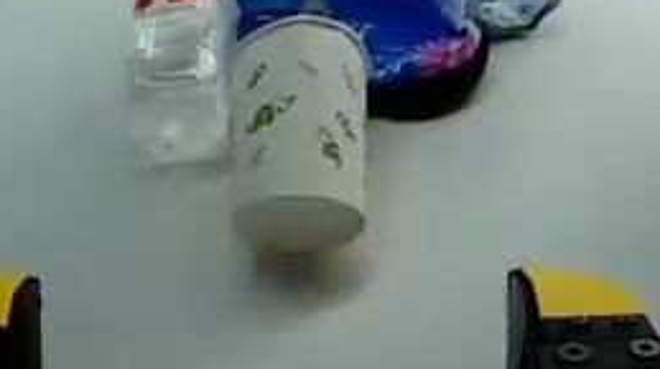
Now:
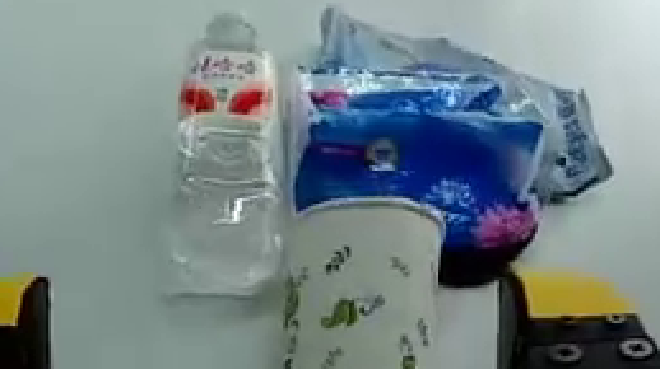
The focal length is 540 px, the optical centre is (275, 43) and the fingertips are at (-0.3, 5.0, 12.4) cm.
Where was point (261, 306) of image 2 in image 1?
[222, 166]
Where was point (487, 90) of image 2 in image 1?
out of view
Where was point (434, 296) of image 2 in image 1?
[361, 107]
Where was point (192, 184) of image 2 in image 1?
[153, 79]
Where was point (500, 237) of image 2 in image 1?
[439, 62]
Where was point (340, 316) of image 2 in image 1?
[260, 120]
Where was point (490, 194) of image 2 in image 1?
[428, 30]
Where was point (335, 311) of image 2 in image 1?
[256, 117]
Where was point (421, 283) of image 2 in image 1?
[335, 82]
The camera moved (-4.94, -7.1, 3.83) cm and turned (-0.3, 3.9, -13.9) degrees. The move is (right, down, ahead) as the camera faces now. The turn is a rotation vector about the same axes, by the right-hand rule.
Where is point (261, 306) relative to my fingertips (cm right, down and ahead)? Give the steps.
Same point in image 1: (222, 166)
Lens distortion: too large to triangulate
Depth: about 22.6 cm
Right of the camera: about -0.6 cm
Down from the camera: about 12.1 cm
Offset = (right, down, depth) - fingertips = (-0.6, 12.1, 22.6) - (-0.3, 5.0, 12.4) = (-0.3, 7.1, 10.2) cm
Between the fingers? no
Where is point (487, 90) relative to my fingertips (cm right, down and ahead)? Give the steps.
Same point in image 1: out of view, so can't triangulate
Depth: about 30.3 cm
Right of the camera: about 12.7 cm
Down from the camera: about 2.8 cm
Offset = (right, down, depth) - fingertips = (12.7, 2.8, 30.3) - (-0.3, 5.0, 12.4) = (13.0, -2.2, 17.9) cm
Between the fingers? no
